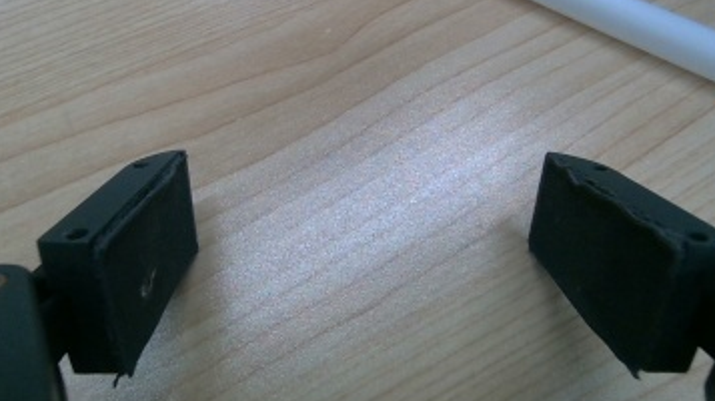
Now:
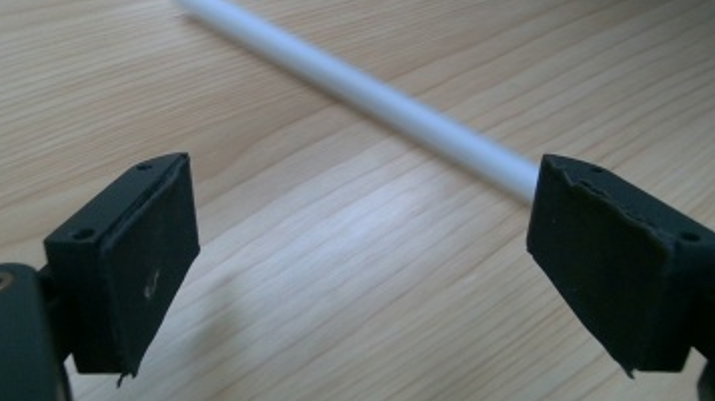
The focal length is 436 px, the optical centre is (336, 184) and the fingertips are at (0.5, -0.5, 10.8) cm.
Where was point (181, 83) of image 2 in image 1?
out of view
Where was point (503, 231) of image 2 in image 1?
[674, 117]
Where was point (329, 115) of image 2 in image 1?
out of view
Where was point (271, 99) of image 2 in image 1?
out of view
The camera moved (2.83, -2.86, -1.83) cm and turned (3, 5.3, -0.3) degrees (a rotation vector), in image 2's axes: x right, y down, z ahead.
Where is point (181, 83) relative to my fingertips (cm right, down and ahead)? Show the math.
In image 1: out of view, so can't triangulate
Depth ~ 16.2 cm
Right of the camera = (x - centre x) * depth / focal length = (181 - 336) * 16.2 / 436 = -5.8 cm
Down from the camera = (y - centre y) * depth / focal length = (83 - 184) * 16.2 / 436 = -3.8 cm
Offset = (right, down, depth) - fingertips = (-5.8, -3.8, 16.2) - (0.5, -0.5, 10.8) = (-6.3, -3.3, 5.4) cm
Would closing now pinch that exact spot? no
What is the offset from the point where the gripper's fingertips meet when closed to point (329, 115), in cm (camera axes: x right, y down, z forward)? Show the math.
In image 1: out of view, so can't triangulate
Depth ~ 16.2 cm
Right of the camera = (x - centre x) * depth / focal length = (329 - 336) * 16.2 / 436 = -0.3 cm
Down from the camera = (y - centre y) * depth / focal length = (115 - 184) * 16.2 / 436 = -2.6 cm
Offset = (right, down, depth) - fingertips = (-0.3, -2.6, 16.2) - (0.5, -0.5, 10.8) = (-0.8, -2.1, 5.4) cm
Would closing now pinch that exact spot? no
